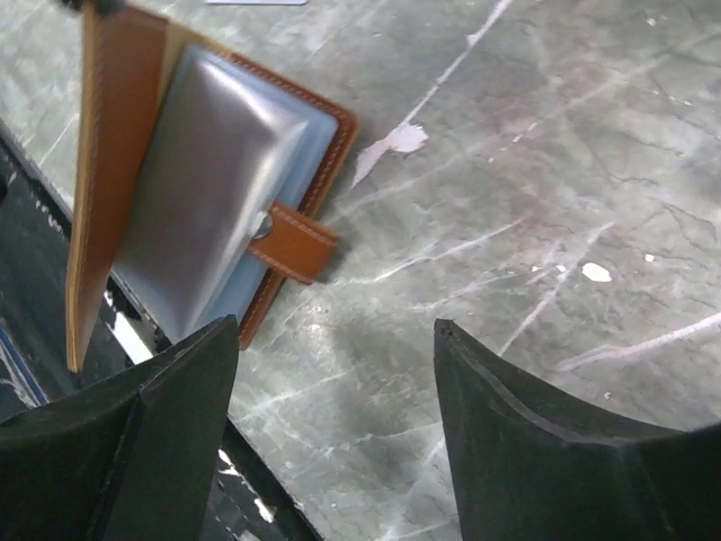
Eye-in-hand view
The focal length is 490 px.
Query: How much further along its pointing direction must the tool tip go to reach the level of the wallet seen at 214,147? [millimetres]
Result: 60
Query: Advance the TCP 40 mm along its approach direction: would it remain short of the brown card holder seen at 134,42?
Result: Yep
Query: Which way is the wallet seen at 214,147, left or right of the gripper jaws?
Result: left
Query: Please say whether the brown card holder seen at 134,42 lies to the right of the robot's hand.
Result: Nope
